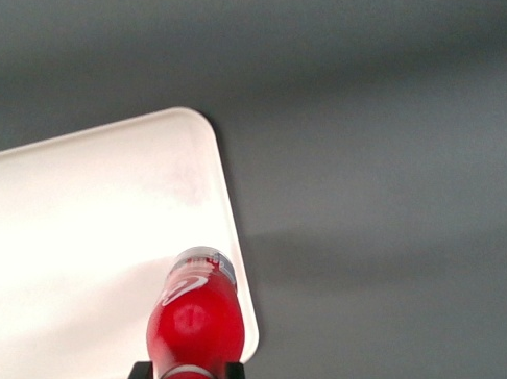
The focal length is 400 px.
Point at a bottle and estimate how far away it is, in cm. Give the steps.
Location: (195, 324)
Opposite edges: (149, 355), (240, 355)
Span in the image = 240 - 149 = 91 px
Real span ≈ 4.1 cm
Distance = focal length · real span / span in the image = 400 · 4.1 / 91 = 18.0 cm
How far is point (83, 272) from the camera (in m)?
0.411
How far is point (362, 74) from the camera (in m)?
0.366
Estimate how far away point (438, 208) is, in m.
0.389
